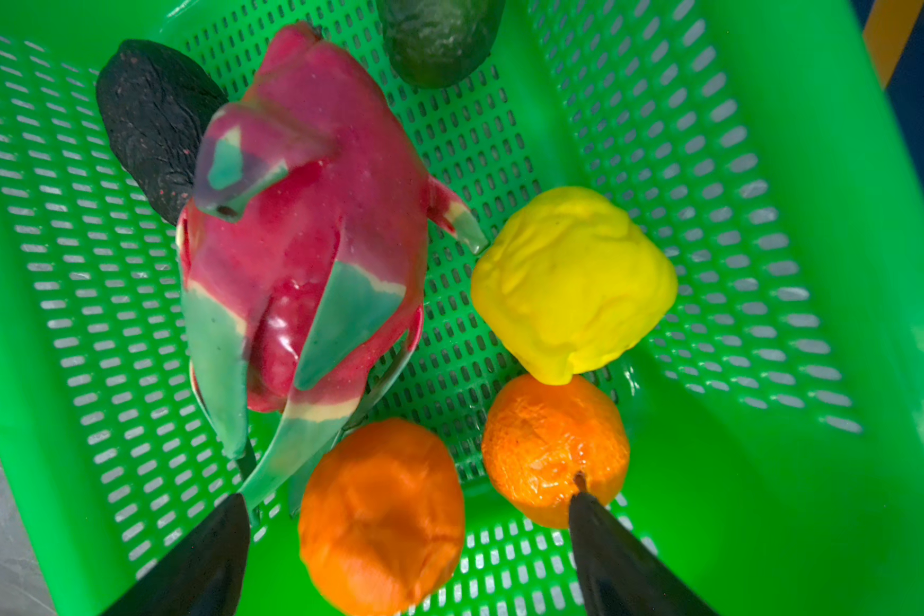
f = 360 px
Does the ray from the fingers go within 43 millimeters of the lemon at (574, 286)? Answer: No
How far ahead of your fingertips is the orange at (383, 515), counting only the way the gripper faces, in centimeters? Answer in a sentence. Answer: The approach-axis offset between the TCP and the orange at (383, 515) is 3.4 centimeters.
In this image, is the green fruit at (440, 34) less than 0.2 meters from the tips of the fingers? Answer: Yes
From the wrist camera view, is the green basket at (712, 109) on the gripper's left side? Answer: No
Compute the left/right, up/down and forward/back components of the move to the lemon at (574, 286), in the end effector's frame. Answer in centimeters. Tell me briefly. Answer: Shift 5.4 centimeters right, 4.1 centimeters up and 4.6 centimeters forward.
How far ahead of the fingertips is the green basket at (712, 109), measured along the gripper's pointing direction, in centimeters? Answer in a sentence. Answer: Moving straight along its axis, the tool tip reaches the level of the green basket at (712, 109) after 5.2 centimeters.
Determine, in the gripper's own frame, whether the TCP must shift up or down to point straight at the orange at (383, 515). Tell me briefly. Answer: Move the gripper down.
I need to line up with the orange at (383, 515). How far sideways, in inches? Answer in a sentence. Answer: Seen from the wrist camera, the orange at (383, 515) is offset from the fingertips by 0.4 inches left.
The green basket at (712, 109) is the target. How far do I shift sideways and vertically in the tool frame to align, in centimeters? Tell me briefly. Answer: Go 8.7 centimeters right and 8.9 centimeters up.
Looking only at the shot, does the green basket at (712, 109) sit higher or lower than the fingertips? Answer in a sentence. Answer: In the shot, the green basket at (712, 109) appears higher than the fingertips.
